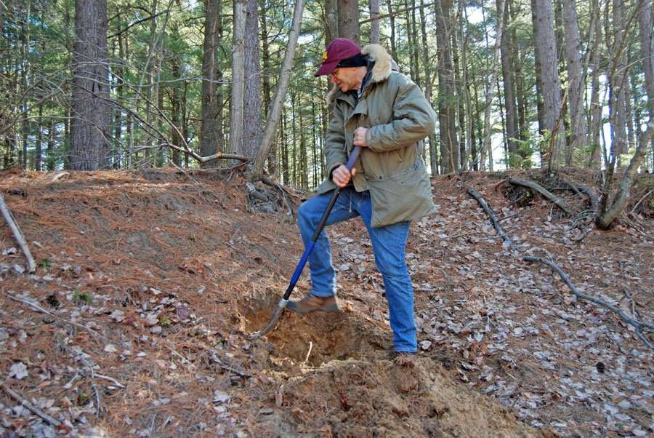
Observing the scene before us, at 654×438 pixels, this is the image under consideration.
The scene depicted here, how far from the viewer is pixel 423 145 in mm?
4133

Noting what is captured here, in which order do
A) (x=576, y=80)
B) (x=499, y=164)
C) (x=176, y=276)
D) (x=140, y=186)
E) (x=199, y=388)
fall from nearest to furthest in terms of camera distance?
(x=199, y=388)
(x=176, y=276)
(x=140, y=186)
(x=576, y=80)
(x=499, y=164)

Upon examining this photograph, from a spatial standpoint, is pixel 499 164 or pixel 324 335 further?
pixel 499 164

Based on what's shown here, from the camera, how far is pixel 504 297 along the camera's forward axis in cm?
511

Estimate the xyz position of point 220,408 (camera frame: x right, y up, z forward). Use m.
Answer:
(-0.72, -1.27, 2.91)

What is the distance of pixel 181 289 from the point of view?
4035 mm

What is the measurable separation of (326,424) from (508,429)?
4.38 ft

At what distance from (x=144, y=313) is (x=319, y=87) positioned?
1260 cm

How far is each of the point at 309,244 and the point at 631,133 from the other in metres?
24.9

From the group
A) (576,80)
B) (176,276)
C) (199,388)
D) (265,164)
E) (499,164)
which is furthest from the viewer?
(499,164)

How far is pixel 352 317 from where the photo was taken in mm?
4363

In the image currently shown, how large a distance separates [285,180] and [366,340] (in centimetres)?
2194

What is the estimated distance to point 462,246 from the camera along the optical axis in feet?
21.1

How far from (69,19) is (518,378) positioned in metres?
13.4

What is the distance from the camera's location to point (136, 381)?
117 inches

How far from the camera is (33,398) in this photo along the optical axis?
265cm

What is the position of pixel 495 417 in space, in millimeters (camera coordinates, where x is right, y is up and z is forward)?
(1252, -1473, 3223)

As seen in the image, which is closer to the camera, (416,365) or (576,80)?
(416,365)

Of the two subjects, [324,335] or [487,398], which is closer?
[487,398]

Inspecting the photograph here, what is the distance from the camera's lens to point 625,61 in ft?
53.1

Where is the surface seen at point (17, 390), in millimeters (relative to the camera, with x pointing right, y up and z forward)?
(-1903, -1053, 2666)

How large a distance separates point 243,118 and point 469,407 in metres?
5.50

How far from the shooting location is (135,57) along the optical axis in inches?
482
